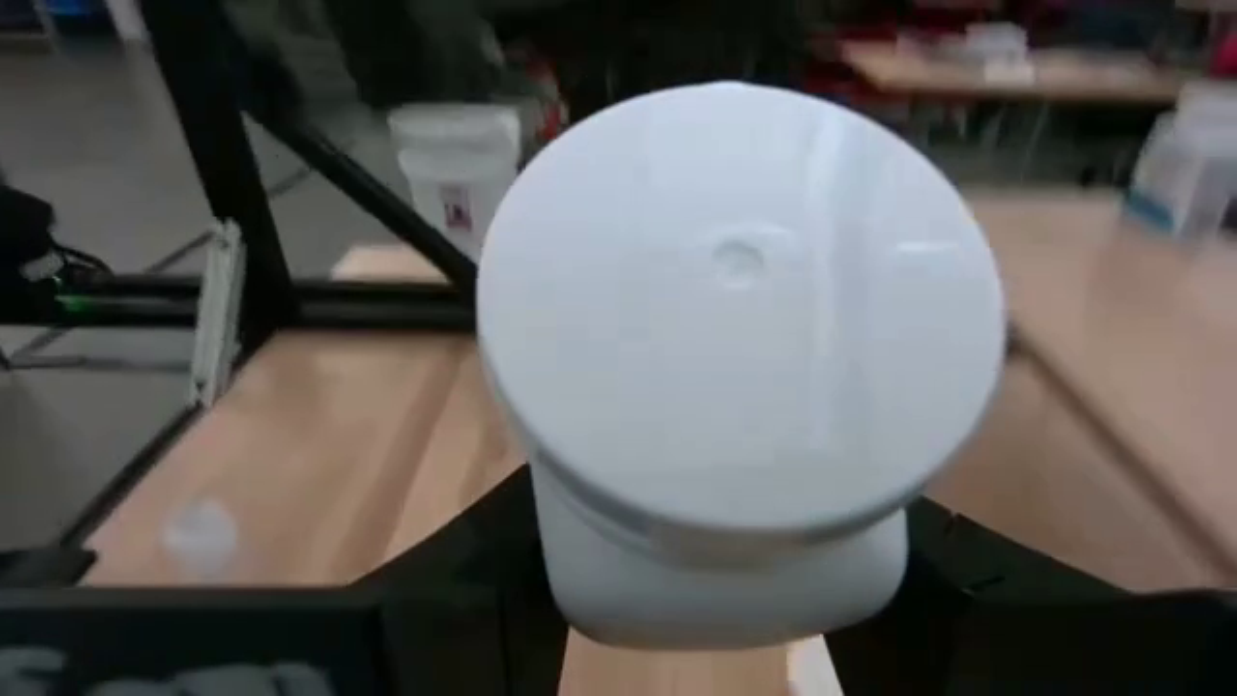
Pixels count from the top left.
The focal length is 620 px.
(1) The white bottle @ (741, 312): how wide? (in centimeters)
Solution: around 3.8 cm
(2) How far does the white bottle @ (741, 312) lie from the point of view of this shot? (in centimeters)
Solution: around 4.7 cm
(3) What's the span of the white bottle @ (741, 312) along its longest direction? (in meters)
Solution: around 0.055 m
